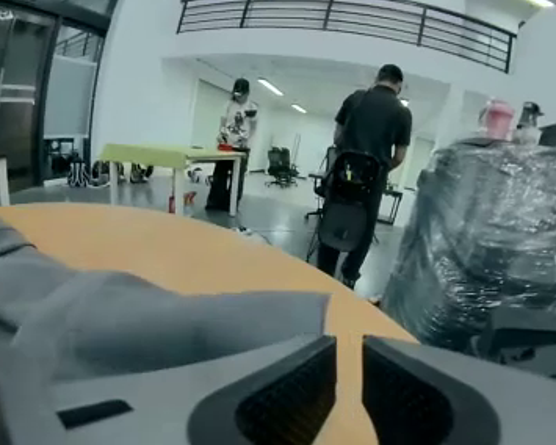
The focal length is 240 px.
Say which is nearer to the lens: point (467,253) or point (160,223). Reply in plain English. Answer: In the depth comparison of point (467,253) and point (160,223), the closer one is point (160,223).
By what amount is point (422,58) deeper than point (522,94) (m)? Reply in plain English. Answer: From the camera, point (422,58) is more distant than point (522,94) by 0.79 metres.
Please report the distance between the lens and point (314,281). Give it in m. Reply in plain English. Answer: Point (314,281) appears at a camera distance of 0.32 metres.
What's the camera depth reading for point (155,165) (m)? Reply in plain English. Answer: Point (155,165) lies at roughly 1.96 metres from the camera.
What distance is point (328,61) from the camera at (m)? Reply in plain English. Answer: From the lens, point (328,61) is about 3.22 metres away.
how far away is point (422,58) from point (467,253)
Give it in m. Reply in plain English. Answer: The straight-line distance between point (467,253) and point (422,58) is 3.55 metres.
